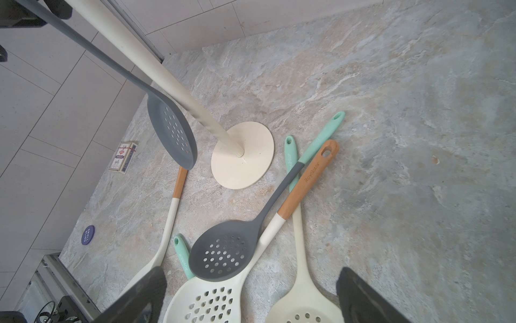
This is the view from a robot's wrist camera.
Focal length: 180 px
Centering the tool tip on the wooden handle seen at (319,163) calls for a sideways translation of 97 mm to the right.
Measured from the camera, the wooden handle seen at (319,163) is 257 mm away.
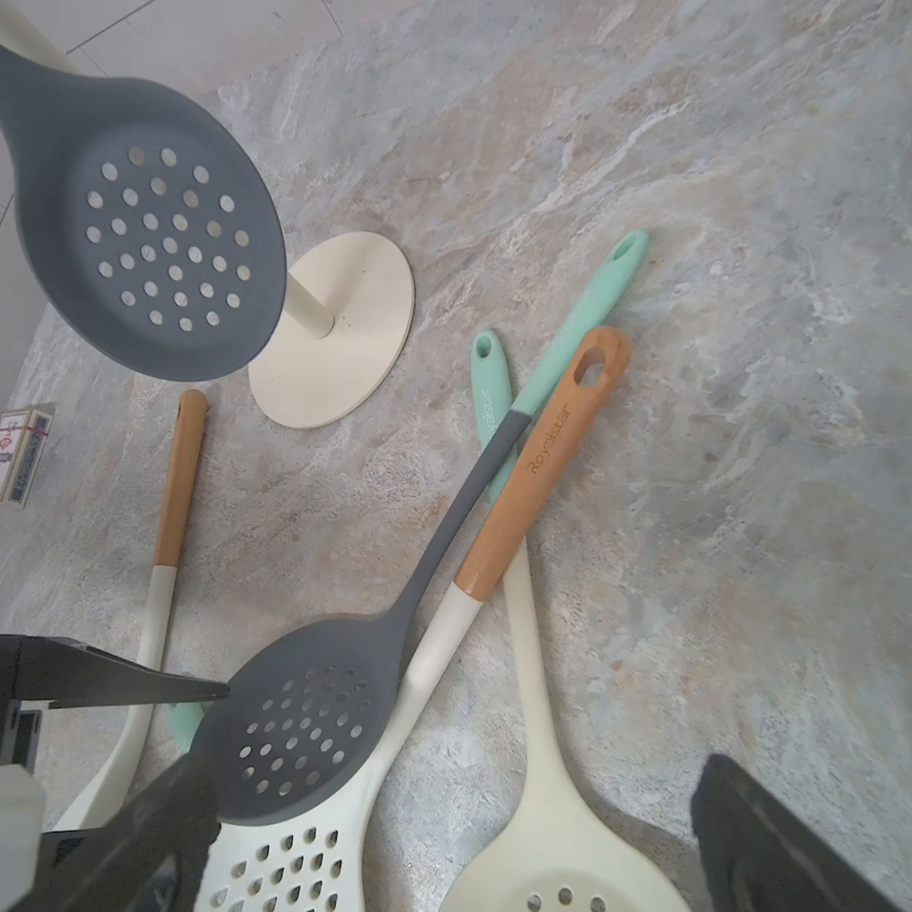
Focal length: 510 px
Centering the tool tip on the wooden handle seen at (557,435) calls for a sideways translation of 45 mm to the right.
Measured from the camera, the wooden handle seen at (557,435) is 224 mm away.
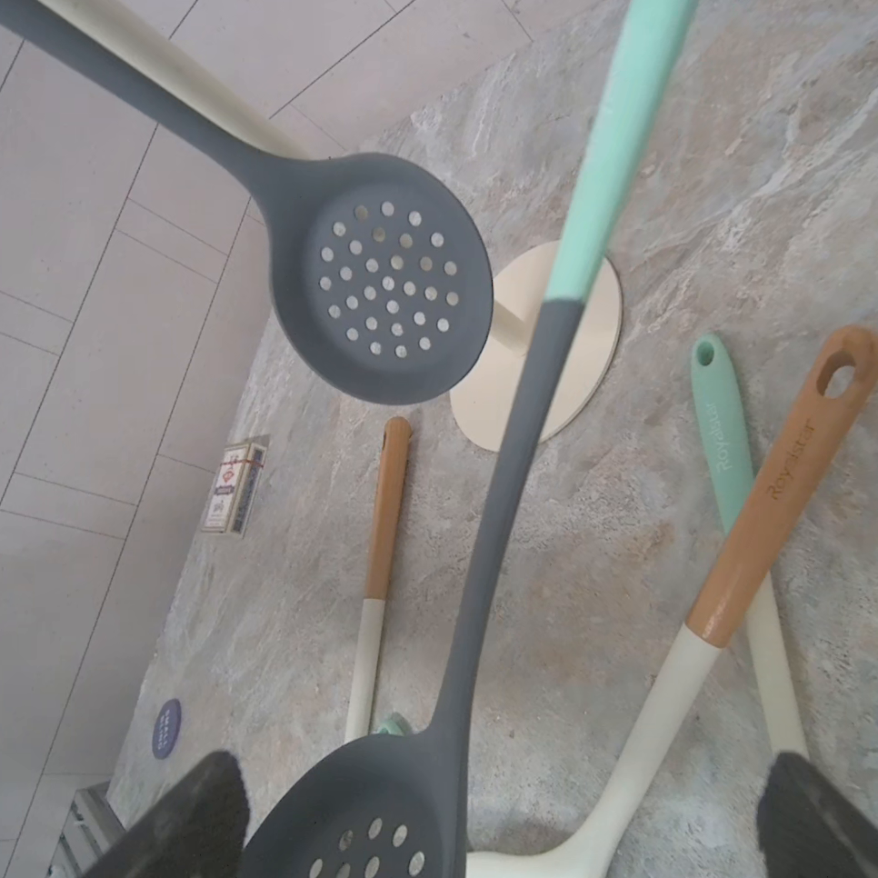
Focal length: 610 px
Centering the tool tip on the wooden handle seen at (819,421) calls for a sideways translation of 119 mm to the right.
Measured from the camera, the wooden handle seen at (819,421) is 230 mm away.
